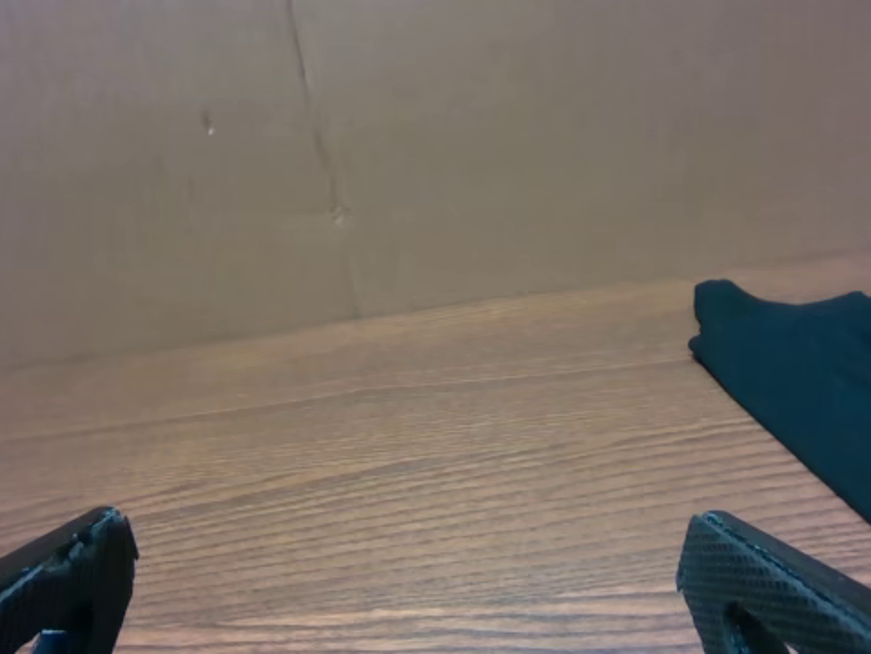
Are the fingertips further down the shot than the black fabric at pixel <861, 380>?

Yes.

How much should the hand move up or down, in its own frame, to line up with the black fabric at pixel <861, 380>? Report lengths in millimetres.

Down 132 mm.

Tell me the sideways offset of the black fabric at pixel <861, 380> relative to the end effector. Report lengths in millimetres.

Right 314 mm.

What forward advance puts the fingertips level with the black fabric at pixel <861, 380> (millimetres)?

283 mm.

